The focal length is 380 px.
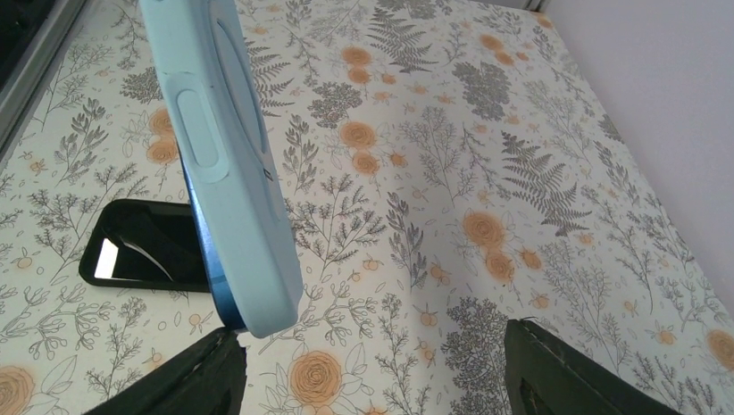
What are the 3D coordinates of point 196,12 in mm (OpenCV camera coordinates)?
(-42, -48, 94)

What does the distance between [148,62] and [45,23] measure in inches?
4.62

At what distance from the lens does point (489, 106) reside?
0.516m

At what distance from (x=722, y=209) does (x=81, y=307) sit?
62.9cm

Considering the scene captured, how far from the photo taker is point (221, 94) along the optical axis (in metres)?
0.097

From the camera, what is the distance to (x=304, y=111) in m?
0.440

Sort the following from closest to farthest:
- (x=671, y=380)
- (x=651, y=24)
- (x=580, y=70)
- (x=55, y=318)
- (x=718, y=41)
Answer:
(x=55, y=318), (x=671, y=380), (x=718, y=41), (x=651, y=24), (x=580, y=70)

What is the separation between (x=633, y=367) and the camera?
344 mm

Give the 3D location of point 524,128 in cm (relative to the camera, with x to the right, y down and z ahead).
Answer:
(20.9, -10.5, 50.5)

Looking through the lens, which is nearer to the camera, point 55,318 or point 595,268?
point 55,318

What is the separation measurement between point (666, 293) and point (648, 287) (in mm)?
21

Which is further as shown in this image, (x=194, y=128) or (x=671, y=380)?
(x=671, y=380)

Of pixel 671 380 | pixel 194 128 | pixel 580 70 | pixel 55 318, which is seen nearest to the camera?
pixel 194 128

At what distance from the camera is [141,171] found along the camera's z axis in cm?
35.5

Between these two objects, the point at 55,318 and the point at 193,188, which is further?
the point at 55,318

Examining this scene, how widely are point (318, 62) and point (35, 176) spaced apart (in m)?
0.320

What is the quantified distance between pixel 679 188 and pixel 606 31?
276 millimetres

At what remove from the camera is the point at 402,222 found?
1.253 feet

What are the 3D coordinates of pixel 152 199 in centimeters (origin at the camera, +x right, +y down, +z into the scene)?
(-19.2, -0.7, 34.2)

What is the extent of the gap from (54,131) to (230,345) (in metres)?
0.391

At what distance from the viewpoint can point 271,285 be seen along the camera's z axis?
94 millimetres

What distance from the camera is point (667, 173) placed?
1.590ft

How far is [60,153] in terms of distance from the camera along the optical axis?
0.349 meters
